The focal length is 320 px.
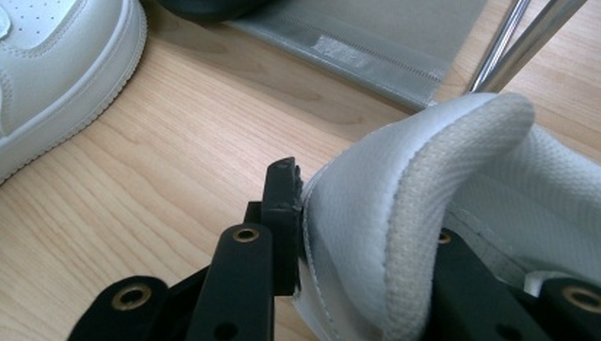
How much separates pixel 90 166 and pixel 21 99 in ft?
0.17

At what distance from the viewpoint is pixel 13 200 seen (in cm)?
20.2

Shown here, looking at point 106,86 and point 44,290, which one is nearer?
point 44,290

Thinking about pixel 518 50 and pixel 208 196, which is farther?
pixel 208 196

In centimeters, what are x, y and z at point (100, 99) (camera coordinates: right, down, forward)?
(-13.9, -5.0, 21.7)

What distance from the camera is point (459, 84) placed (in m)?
0.21

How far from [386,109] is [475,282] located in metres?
0.17

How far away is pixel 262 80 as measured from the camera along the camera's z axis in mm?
227

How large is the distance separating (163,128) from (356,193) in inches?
7.17

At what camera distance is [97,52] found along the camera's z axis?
203 mm

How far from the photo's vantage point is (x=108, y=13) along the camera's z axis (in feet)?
0.67

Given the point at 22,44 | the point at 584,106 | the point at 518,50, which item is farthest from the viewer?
the point at 584,106

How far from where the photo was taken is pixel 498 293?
0.190ft

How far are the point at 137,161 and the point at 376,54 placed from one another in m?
0.18

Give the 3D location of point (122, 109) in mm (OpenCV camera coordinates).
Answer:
(-128, -44, 224)

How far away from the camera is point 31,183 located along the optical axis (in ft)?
0.68

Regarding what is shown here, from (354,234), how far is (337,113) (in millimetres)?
154

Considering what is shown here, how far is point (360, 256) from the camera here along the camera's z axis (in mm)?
65

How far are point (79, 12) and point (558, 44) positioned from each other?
0.32 m

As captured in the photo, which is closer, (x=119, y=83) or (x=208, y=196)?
(x=208, y=196)

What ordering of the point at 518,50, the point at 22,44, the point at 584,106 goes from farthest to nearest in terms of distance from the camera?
the point at 584,106 > the point at 22,44 > the point at 518,50

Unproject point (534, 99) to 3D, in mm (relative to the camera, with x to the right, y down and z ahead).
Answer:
(154, -47, 207)

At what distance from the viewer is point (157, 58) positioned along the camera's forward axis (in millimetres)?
240
